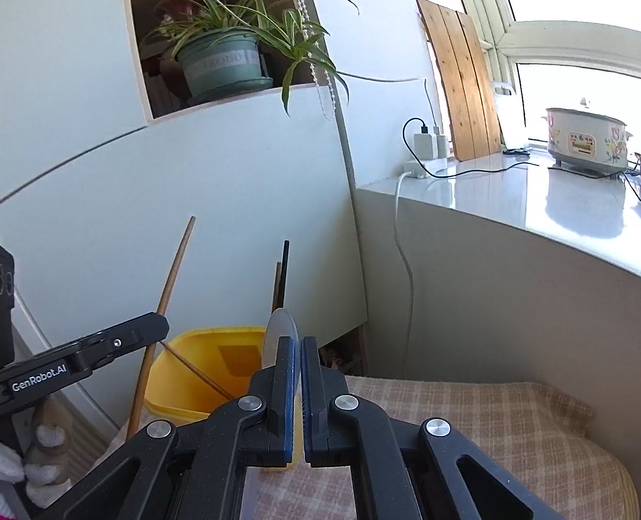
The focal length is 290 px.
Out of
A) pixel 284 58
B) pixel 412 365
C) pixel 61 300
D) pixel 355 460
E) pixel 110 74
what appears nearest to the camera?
pixel 355 460

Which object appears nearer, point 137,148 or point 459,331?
point 137,148

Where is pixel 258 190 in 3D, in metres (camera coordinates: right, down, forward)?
(-0.097, -0.112, 0.455)

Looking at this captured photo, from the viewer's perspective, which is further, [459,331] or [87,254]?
[459,331]

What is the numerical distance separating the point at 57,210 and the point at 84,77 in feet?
0.661

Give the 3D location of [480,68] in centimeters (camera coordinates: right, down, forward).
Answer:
(47.5, -55.3, 62.1)

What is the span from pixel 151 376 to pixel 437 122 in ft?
2.355

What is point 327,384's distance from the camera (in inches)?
3.50

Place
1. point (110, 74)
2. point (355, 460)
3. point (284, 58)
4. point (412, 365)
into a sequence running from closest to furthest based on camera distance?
point (355, 460)
point (110, 74)
point (284, 58)
point (412, 365)

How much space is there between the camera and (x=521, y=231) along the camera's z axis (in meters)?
0.281

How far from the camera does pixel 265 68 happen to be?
1.588 ft

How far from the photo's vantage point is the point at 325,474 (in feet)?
0.838

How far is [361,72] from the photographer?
0.464 metres

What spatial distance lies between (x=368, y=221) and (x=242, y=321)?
29.7cm

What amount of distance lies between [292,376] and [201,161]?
1.281ft

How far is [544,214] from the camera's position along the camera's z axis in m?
0.307

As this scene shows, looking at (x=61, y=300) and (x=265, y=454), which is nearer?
(x=265, y=454)

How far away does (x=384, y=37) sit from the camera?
464 millimetres

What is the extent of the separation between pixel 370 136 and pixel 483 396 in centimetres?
47.0

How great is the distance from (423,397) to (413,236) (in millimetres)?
243

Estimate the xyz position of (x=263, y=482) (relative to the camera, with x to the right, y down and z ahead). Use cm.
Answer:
(-5.8, 24.5, 25.1)

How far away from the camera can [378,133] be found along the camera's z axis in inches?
20.57

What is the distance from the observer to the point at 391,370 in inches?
25.50
